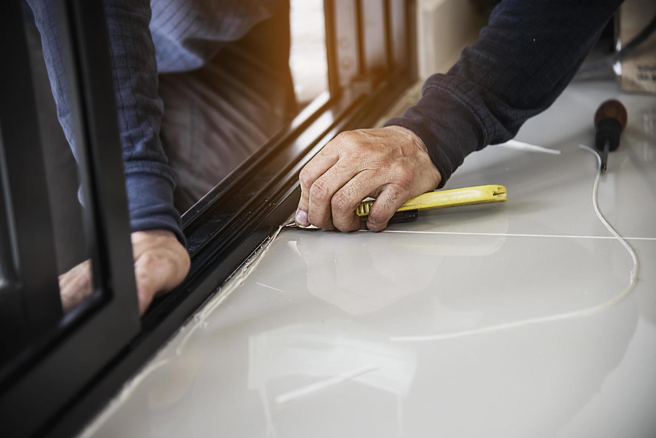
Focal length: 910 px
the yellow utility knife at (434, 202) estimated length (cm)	17.9
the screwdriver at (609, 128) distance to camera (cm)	88.4
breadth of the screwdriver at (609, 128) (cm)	2.9
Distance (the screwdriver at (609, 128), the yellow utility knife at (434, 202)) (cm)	25.8
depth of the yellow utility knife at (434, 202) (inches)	28.5
